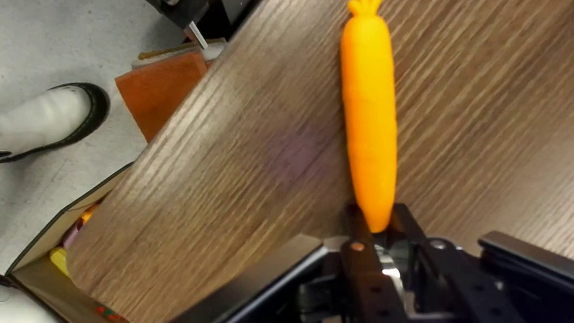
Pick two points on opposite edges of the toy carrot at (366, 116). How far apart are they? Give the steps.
Actual size ~ 2.1 cm
Edges: (344, 117), (396, 115)
Size in the image = sqrt((396 - 344)**2 + (117 - 115)**2) = 52 px
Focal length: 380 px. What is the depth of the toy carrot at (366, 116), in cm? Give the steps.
Depth = focal length * actual size / size in the image = 380 * 2.1 / 52 = 15.3 cm
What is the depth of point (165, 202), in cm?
16.4
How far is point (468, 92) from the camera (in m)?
0.172
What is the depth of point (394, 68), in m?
0.166
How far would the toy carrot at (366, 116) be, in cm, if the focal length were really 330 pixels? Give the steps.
Depth = focal length * actual size / size in the image = 330 * 2.1 / 52 = 13.3 cm
